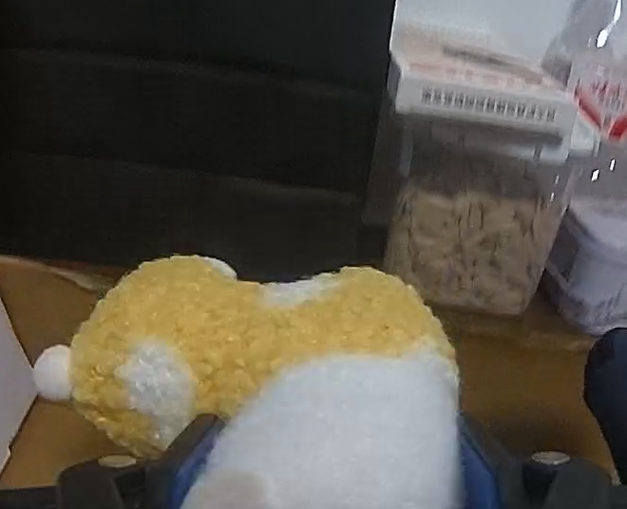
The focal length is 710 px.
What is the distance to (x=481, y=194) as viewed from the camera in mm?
401

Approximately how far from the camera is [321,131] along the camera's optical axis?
1.295 feet

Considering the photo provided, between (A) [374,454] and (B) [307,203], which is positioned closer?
(A) [374,454]

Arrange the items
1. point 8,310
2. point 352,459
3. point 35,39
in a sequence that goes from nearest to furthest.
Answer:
point 352,459 < point 8,310 < point 35,39

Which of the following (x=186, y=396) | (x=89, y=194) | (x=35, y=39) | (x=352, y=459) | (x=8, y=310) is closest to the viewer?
(x=352, y=459)

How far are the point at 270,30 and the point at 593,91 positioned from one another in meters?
0.23

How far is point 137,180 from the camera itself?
411mm

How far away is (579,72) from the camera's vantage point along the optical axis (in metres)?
0.45

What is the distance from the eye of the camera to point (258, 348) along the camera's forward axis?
153mm

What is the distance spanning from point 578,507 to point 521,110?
0.956 ft

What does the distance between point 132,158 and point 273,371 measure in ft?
0.94

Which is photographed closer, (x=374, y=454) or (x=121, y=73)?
(x=374, y=454)

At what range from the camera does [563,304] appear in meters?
0.44

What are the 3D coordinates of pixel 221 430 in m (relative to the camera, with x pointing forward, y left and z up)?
(0.134, 0.018, -0.034)

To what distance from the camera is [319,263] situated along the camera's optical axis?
0.43 m

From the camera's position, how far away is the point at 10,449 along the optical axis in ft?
0.90

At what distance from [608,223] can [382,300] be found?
0.33 m

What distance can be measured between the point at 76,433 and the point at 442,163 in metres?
0.24

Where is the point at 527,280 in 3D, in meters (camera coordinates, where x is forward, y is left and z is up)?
(0.422, -0.131, -0.016)

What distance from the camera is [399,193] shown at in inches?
16.03

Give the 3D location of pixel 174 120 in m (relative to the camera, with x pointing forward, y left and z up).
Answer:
(0.396, 0.080, 0.077)

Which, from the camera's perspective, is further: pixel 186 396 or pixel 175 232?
pixel 175 232

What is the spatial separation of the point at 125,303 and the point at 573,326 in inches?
13.34
